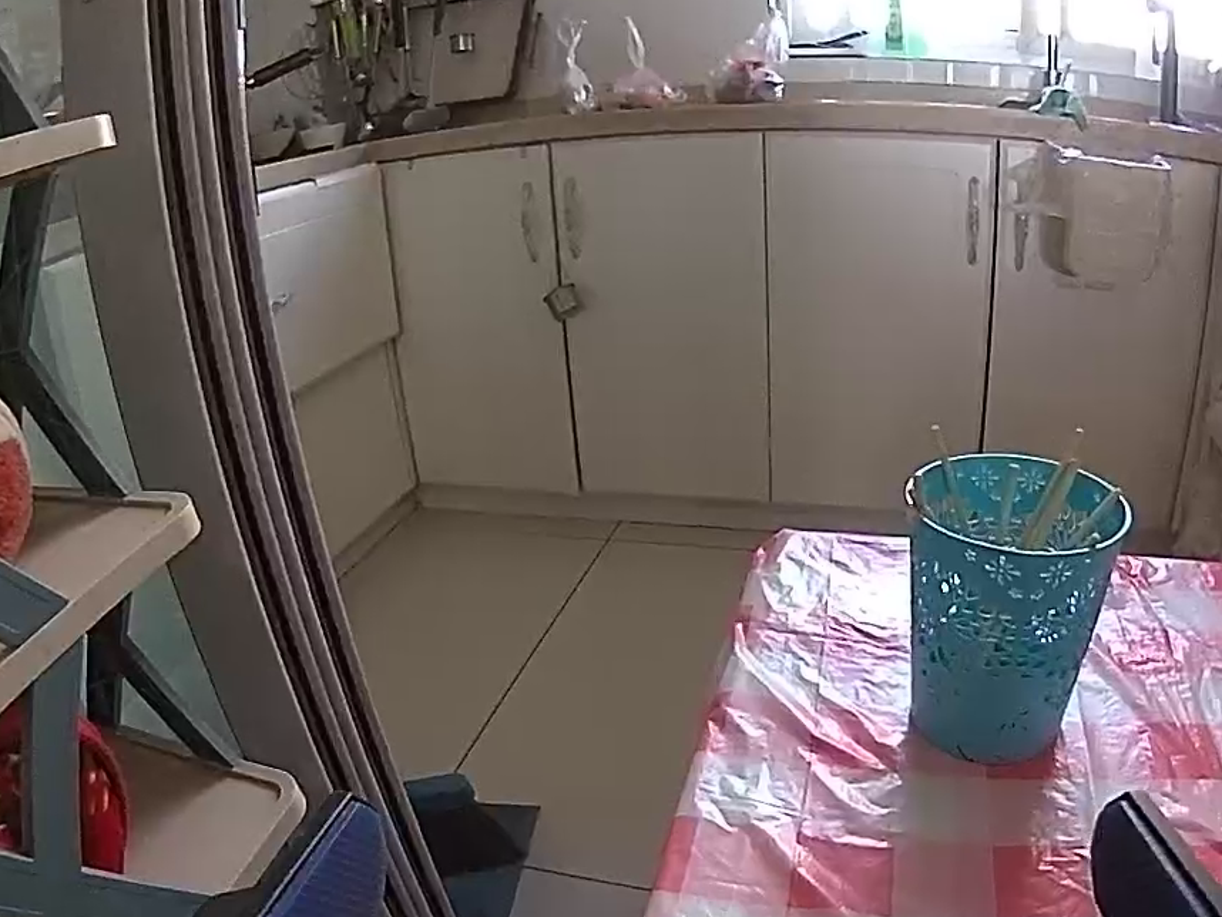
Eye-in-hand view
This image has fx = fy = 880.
longest dimension the blue basket
Answer in cm. Roughly is fine. Number only. -> 19
